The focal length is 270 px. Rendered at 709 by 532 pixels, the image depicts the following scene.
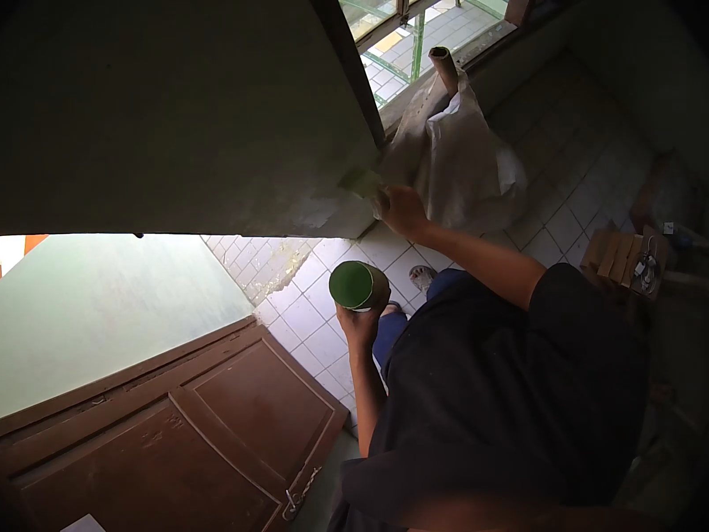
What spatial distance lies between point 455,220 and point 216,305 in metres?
1.433

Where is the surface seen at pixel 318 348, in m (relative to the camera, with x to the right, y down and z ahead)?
(-0.210, 0.491, 1.576)

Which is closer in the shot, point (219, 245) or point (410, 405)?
point (410, 405)

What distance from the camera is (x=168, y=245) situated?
59.21 inches

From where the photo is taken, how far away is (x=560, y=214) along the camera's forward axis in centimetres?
115.7

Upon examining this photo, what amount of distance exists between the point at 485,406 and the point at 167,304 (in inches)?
58.74

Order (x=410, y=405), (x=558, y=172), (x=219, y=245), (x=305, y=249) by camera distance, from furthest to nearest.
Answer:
(x=219, y=245), (x=305, y=249), (x=558, y=172), (x=410, y=405)

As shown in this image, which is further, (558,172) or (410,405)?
(558,172)

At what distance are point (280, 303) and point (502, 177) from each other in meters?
1.356

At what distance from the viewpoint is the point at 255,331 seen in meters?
1.538

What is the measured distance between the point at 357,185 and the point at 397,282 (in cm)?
91.8

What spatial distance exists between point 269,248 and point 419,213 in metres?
1.468

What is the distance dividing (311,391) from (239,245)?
3.706 ft

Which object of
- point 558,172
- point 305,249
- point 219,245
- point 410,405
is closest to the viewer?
point 410,405

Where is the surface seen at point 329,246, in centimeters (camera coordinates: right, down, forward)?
(-13.5, -10.8, 149.4)

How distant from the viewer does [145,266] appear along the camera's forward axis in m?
1.232

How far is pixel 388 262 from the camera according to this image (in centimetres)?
140.3

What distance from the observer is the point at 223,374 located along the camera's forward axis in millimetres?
1112

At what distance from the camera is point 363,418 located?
0.454m

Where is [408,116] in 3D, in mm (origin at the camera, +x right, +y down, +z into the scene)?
(139, -374, 602)

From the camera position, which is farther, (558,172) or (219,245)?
(219,245)

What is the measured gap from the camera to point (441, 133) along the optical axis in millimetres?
617

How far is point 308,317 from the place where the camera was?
5.092 ft
